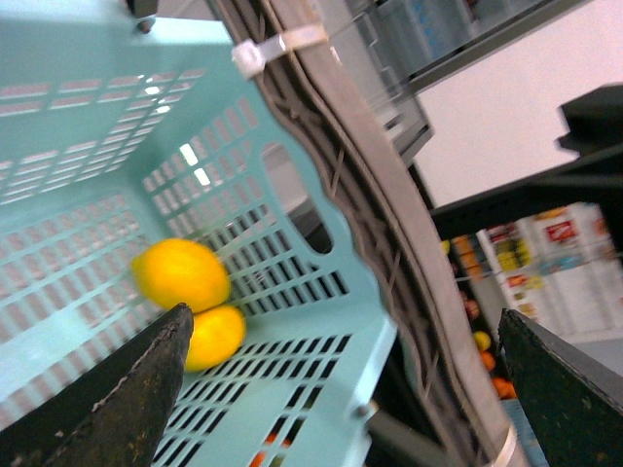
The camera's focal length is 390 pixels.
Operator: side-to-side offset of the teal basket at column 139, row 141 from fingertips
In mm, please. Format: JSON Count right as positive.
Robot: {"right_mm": -160}
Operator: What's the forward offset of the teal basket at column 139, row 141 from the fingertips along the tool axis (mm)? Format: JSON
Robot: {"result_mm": 261}
